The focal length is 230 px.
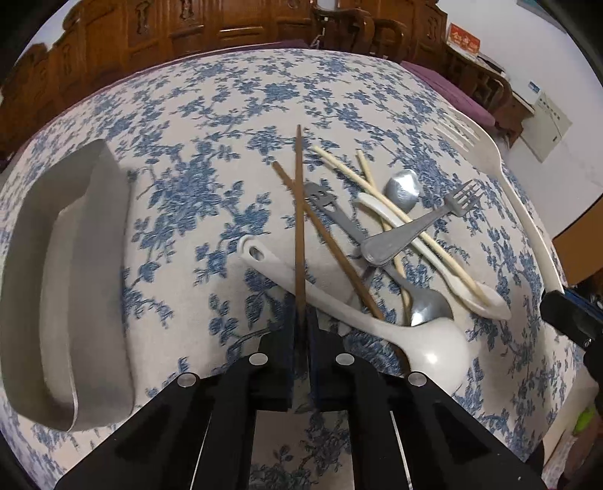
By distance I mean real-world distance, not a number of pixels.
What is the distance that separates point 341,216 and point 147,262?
0.142 meters

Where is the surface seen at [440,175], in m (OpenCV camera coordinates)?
(0.149, -0.086, 0.205)

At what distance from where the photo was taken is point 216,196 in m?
0.164

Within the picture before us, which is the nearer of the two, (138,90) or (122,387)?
(122,387)

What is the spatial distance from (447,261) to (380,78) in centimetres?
38.8

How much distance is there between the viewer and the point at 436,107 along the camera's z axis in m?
0.303

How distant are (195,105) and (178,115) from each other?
26 millimetres

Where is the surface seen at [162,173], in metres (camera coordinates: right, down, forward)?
(-0.124, -0.074, 0.171)

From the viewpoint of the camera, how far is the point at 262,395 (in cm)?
6.8

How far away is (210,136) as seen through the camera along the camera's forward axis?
7.75 inches

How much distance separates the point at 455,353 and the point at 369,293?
6.9 cm

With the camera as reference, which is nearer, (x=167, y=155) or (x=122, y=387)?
(x=122, y=387)

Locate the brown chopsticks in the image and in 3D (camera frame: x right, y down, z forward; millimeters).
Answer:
(300,226), at (-1, -20, 158)

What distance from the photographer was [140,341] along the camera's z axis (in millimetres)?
113

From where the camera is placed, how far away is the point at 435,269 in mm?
154

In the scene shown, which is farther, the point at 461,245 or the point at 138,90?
the point at 138,90

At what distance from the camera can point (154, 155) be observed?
0.592 feet

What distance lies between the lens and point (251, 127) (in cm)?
20.6
